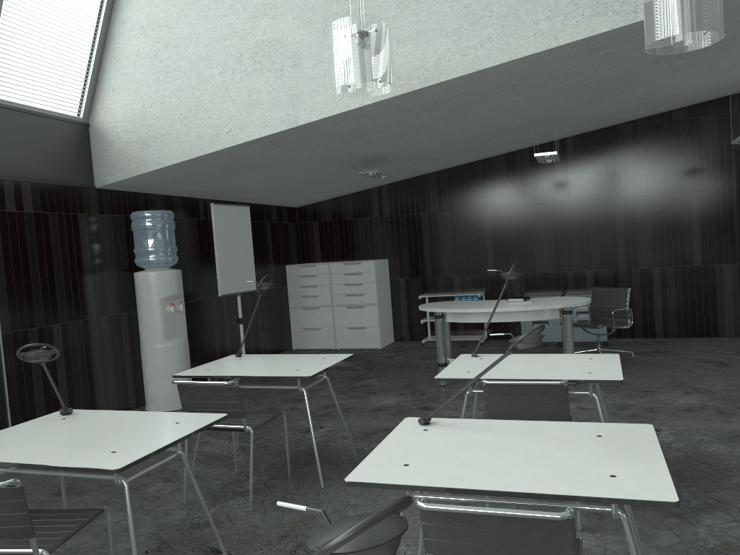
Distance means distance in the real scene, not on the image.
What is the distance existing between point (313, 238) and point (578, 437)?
7.33 m

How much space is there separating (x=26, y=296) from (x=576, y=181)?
6263mm

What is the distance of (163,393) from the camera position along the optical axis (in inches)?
223

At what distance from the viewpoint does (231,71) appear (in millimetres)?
5038

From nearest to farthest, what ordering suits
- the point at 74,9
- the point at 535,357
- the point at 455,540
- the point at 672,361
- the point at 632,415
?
the point at 455,540
the point at 535,357
the point at 632,415
the point at 74,9
the point at 672,361

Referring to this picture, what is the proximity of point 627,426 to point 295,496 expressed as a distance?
197 cm

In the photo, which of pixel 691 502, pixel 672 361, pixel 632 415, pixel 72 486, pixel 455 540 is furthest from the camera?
pixel 672 361

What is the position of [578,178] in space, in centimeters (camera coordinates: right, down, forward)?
(262, -125, 805)

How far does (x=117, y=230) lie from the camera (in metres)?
5.72

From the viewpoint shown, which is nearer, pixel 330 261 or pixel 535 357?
pixel 535 357

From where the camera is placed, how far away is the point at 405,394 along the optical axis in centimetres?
574

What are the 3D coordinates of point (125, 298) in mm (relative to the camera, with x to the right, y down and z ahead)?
(-2201, 185, 5767)

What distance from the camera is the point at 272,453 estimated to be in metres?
4.30

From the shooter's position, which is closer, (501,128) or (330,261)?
(501,128)

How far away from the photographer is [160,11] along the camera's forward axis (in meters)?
5.23

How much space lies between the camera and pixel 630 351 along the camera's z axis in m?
6.76

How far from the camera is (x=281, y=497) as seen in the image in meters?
3.53

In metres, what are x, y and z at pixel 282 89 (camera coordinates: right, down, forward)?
(-0.67, -1.43, 4.90)

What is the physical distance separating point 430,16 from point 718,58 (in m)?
2.78

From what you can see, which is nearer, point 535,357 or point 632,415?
point 535,357

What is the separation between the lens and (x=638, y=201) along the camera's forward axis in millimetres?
7844

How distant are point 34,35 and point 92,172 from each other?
115 centimetres

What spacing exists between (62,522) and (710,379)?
5.27 metres
